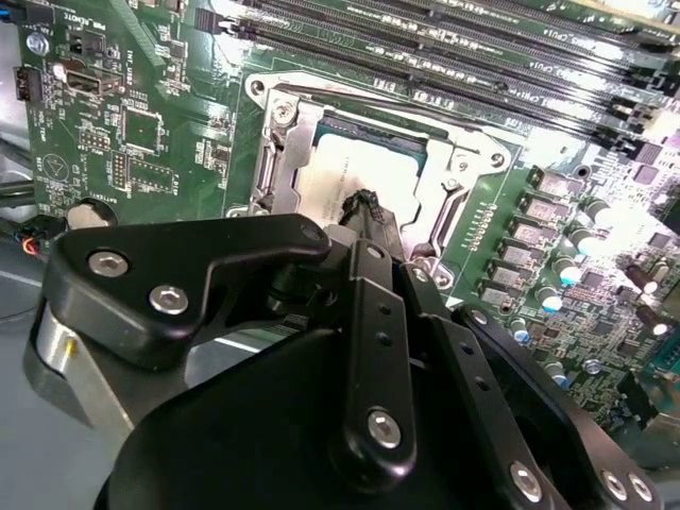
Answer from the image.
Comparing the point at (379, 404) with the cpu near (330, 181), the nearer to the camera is the point at (379, 404).
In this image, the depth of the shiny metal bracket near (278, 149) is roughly 16.5 cm.
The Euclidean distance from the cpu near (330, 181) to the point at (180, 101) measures 6.8 cm.
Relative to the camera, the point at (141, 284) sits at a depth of 7.4 cm.
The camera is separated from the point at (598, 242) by 16.2 cm.
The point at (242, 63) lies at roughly 15.7 cm from the camera.
